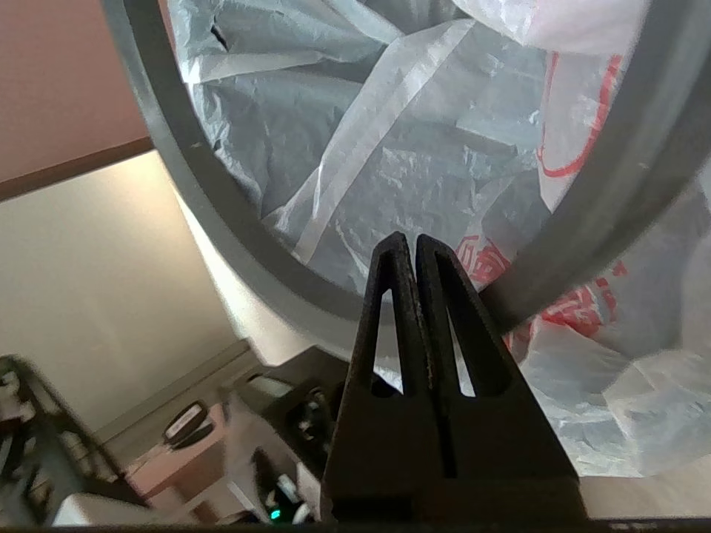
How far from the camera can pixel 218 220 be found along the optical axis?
0.750 ft

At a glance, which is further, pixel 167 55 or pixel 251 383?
pixel 251 383

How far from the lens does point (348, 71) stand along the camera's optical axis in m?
0.234

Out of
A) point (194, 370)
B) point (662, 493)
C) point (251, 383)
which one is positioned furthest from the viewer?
point (194, 370)

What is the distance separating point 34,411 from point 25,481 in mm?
73

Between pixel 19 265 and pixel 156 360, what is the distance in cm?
44.9

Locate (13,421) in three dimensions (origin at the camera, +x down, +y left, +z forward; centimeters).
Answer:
(17.3, 38.1, 55.0)

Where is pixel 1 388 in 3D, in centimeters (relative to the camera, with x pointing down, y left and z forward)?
(14.3, 41.7, 58.1)

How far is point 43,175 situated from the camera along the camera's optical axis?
618mm

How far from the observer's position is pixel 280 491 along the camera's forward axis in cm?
74.4

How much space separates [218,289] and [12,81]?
2.768 ft

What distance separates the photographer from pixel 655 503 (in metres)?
0.494

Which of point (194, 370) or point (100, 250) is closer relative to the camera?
point (100, 250)

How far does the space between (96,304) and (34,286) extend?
0.141 m

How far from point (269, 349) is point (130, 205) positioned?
473mm

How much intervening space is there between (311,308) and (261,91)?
10.8 cm

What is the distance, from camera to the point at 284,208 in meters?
0.238

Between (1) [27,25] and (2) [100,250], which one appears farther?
(2) [100,250]

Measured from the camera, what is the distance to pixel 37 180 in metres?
0.614

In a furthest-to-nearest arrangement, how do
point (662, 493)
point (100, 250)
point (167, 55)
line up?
1. point (100, 250)
2. point (662, 493)
3. point (167, 55)

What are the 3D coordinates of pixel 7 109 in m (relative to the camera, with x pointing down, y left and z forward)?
(-0.178, 0.392, 0.556)

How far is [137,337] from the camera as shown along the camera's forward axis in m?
1.265

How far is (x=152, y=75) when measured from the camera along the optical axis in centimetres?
21.4
